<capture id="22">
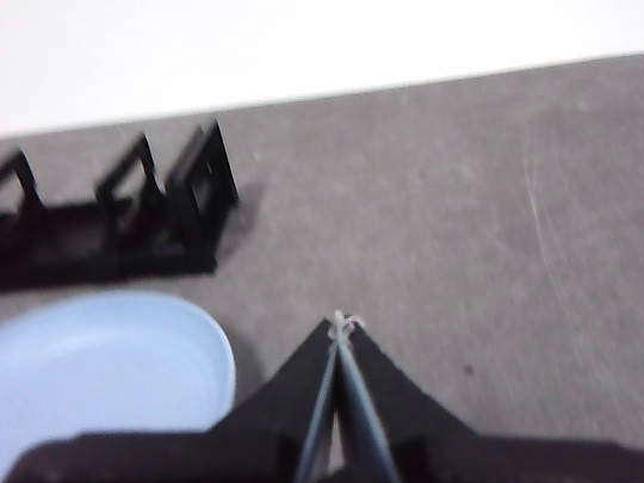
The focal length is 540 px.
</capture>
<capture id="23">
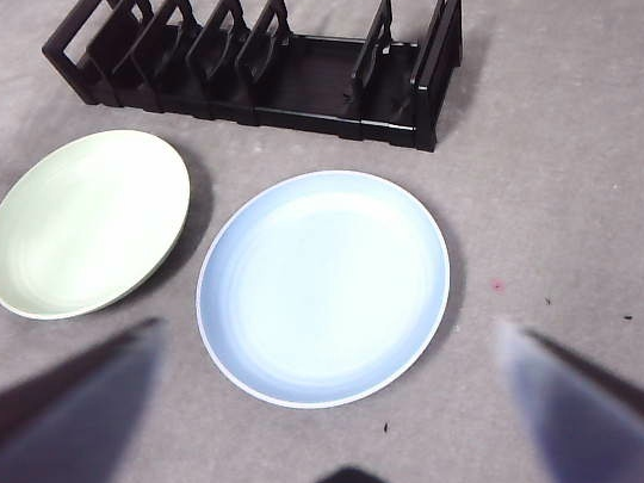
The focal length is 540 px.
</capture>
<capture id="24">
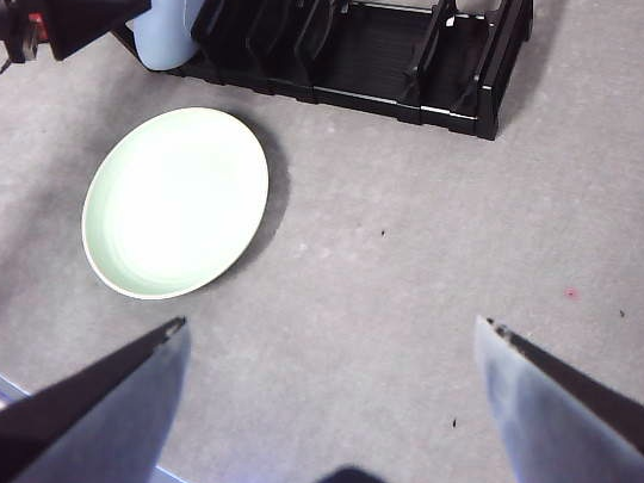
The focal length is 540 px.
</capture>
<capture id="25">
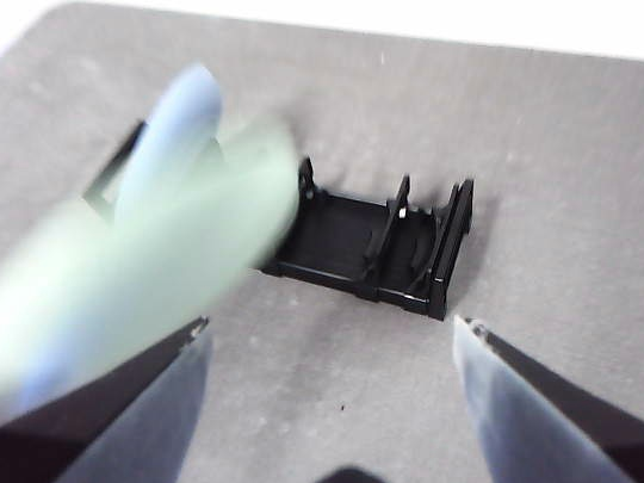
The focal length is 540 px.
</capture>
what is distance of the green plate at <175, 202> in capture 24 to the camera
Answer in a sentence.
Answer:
Along the camera's viewing axis, the green plate at <175, 202> in capture 24 is 55.7 cm out.
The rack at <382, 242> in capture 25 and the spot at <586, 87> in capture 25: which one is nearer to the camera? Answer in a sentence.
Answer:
Of the rack at <382, 242> in capture 25 and the spot at <586, 87> in capture 25, the one in front from the camera's view is the rack at <382, 242> in capture 25.
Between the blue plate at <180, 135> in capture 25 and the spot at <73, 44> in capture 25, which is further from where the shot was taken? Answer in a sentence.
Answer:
Comparing the blue plate at <180, 135> in capture 25 and the spot at <73, 44> in capture 25, the more distant object is the spot at <73, 44> in capture 25.
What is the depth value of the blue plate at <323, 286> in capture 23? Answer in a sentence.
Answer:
In camera coordinates, the blue plate at <323, 286> in capture 23 has a depth of 44.3 cm.
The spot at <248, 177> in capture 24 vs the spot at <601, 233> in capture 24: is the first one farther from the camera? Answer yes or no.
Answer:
Yes
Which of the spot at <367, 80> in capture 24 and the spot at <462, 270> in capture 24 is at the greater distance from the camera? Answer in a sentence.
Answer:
In terms of distance to the camera, between the spot at <367, 80> in capture 24 and the spot at <462, 270> in capture 24 the larger belongs to the spot at <367, 80> in capture 24.
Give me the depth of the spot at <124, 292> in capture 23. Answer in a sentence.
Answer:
The depth at the spot at <124, 292> in capture 23 is 46.3 cm.
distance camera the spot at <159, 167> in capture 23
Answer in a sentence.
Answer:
The spot at <159, 167> in capture 23 lies at roughly 53.3 cm from the camera.
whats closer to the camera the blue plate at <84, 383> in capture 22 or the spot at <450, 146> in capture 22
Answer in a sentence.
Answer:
Out of the blue plate at <84, 383> in capture 22 and the spot at <450, 146> in capture 22, closest to the camera is the blue plate at <84, 383> in capture 22.
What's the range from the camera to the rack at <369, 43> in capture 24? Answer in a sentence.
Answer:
The rack at <369, 43> in capture 24 sits 53.4 cm from the camera.
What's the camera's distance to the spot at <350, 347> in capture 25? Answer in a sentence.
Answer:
The photo places the spot at <350, 347> in capture 25 at a depth of 52.9 cm.
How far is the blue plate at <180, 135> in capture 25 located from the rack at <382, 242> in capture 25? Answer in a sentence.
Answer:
The rack at <382, 242> in capture 25 lies at a distance from the blue plate at <180, 135> in capture 25 of about 21.8 cm.
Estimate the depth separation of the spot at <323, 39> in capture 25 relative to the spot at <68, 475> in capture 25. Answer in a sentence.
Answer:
The camera's distance to the spot at <323, 39> in capture 25 is greater than its distance to the spot at <68, 475> in capture 25 by 72.1 cm.
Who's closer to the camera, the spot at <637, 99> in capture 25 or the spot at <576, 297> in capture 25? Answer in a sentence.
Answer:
When the spot at <637, 99> in capture 25 and the spot at <576, 297> in capture 25 are compared by distance to the camera, the closer is the spot at <576, 297> in capture 25.
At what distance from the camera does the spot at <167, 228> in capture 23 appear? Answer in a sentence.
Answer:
In camera coordinates, the spot at <167, 228> in capture 23 has a depth of 50.9 cm.
